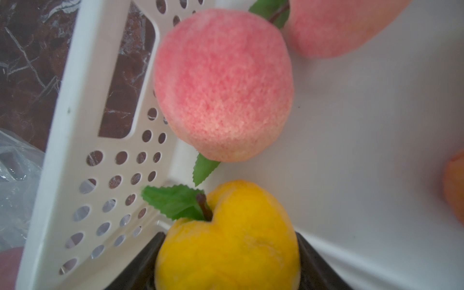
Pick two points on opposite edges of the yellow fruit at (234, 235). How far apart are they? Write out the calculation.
True span ≈ 5.9 cm
Edge pixels: (166, 235), (295, 235)
Apparent span = 295 - 166 = 129 px
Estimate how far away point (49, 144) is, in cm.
7.4
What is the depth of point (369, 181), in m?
0.103
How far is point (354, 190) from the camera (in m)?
0.106
